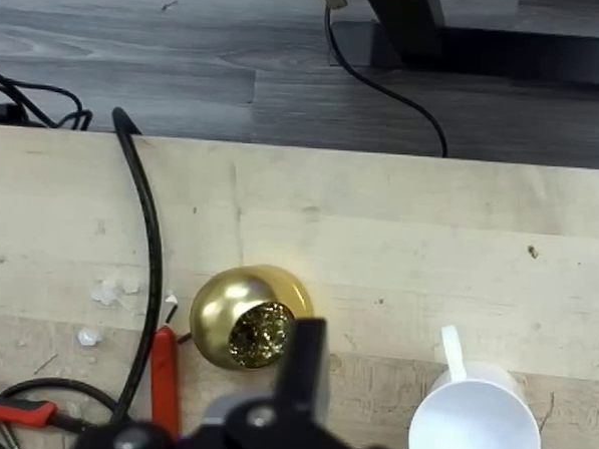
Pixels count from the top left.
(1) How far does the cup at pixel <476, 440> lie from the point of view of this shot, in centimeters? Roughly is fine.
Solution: Approx. 40 cm
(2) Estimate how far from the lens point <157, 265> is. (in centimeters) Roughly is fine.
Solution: Approx. 52 cm
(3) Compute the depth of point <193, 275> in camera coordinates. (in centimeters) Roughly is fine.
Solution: Approx. 53 cm
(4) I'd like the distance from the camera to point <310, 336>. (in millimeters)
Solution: Approx. 145 mm
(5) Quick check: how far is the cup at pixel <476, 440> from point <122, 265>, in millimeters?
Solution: Approx. 282 mm
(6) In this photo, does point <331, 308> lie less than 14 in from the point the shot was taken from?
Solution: No
